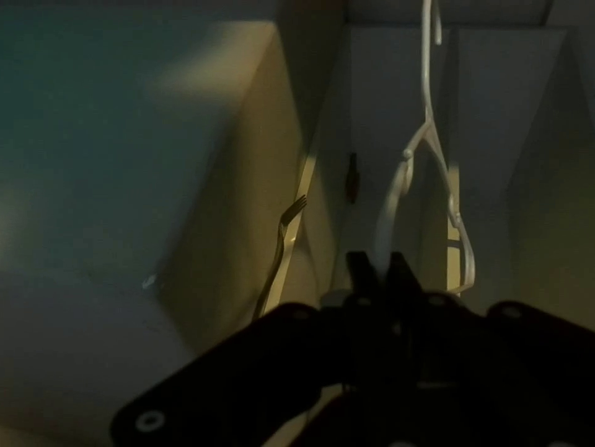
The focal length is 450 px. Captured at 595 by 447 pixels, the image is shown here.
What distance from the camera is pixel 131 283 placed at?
9.79 inches

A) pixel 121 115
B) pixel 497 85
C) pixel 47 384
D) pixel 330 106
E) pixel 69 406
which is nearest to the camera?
pixel 121 115

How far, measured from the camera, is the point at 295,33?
1.579 ft

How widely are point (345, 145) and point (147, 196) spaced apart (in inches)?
27.46

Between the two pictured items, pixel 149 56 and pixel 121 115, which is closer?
pixel 121 115

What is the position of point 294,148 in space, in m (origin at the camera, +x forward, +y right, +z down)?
(0.539, -0.003, -0.089)

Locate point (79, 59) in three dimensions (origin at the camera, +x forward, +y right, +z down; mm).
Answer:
(375, -180, -135)

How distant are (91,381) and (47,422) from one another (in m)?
0.335

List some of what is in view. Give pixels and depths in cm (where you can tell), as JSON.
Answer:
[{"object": "divider", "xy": [454, 261], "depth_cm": 50.2}, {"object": "white hanger", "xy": [427, 118]}]

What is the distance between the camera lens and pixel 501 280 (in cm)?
95.3

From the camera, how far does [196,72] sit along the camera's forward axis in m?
0.358

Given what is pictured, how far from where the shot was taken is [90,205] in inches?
11.06

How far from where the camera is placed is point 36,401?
54.7cm

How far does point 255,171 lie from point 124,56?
5.54 inches

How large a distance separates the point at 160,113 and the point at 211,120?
0.038m

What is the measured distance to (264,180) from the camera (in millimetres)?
424

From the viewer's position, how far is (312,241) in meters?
0.653

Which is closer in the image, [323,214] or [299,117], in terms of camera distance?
[299,117]
